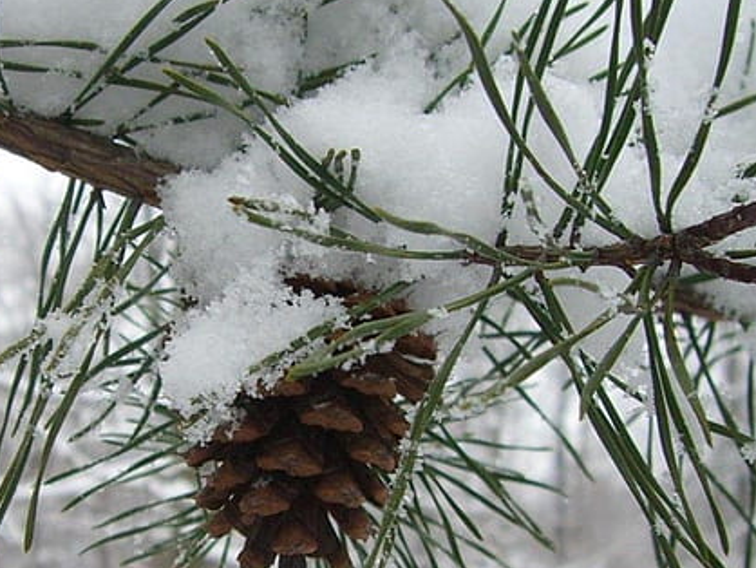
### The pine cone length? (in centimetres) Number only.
5.2

